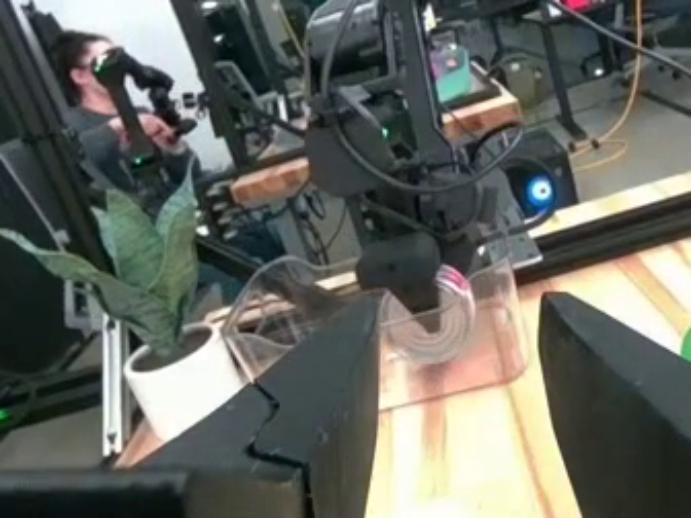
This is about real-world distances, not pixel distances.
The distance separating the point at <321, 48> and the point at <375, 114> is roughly 0.07 meters.
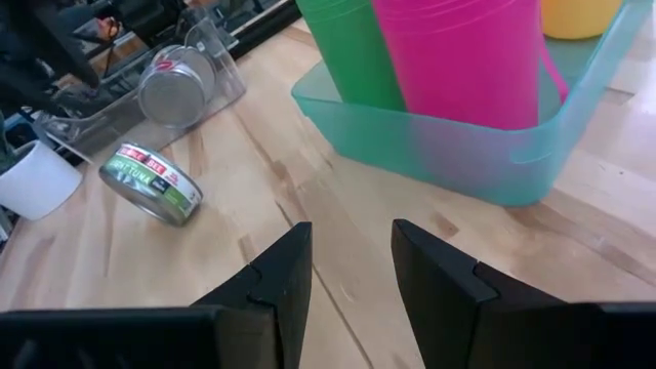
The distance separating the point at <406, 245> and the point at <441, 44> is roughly 0.11 meters.
